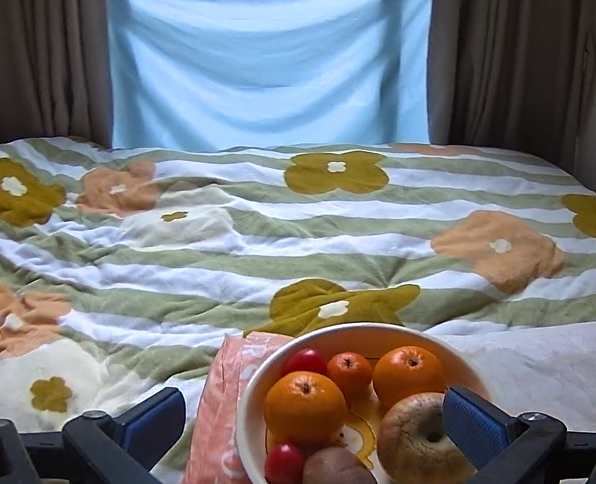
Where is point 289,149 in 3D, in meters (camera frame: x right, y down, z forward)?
(-0.025, -0.270, 1.292)

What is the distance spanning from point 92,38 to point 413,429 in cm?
149.4

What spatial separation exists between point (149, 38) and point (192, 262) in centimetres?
96.5

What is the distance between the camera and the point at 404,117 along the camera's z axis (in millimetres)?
1591

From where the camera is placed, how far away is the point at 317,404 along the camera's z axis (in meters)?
0.294

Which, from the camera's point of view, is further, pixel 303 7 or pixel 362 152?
pixel 303 7

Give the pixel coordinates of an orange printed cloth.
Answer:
(221, 451)

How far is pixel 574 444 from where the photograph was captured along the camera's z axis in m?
0.081

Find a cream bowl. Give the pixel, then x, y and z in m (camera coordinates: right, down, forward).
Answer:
(257, 391), at (-0.032, 0.115, 0.332)

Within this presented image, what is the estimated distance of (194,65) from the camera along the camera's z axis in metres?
1.446

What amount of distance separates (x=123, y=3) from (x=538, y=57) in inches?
55.60

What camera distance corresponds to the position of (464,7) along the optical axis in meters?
1.252

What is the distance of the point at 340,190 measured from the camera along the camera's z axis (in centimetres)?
107.2

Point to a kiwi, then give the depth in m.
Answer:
(341, 481), 0.249 m

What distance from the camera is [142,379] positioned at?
61.9 cm

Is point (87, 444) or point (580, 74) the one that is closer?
point (87, 444)

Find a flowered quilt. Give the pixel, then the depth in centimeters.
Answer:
(203, 247), 91.2 centimeters

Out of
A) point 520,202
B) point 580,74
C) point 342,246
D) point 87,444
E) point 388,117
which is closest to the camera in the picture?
point 87,444

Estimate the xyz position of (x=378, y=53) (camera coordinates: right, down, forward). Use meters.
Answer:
(0.275, -0.668, 1.463)

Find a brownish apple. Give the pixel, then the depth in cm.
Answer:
[413, 445], 25.0 cm

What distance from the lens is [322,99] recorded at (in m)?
1.530

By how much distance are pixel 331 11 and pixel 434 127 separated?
542mm
